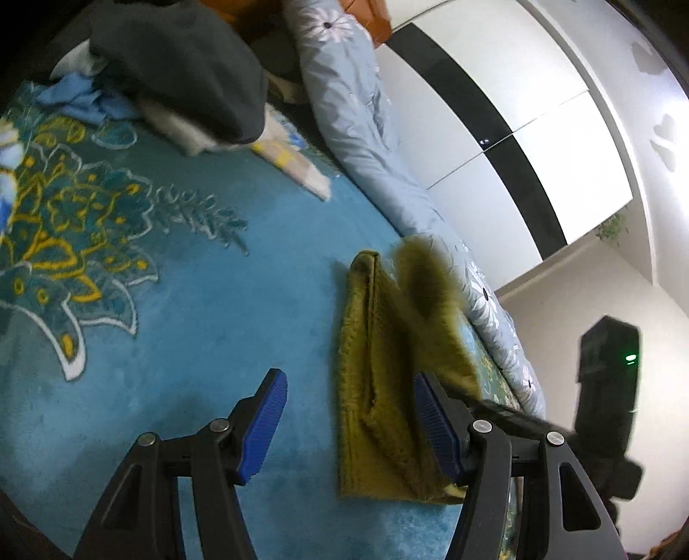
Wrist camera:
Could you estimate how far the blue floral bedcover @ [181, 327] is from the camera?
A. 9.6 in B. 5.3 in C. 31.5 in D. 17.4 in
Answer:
B
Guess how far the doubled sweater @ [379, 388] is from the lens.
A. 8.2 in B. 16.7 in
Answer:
A
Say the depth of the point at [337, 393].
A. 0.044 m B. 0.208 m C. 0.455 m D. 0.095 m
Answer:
B
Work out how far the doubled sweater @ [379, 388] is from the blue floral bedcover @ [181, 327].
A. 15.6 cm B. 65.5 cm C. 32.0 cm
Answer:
A
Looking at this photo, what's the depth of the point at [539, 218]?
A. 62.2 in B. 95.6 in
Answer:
A
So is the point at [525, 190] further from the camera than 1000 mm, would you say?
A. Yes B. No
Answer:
A
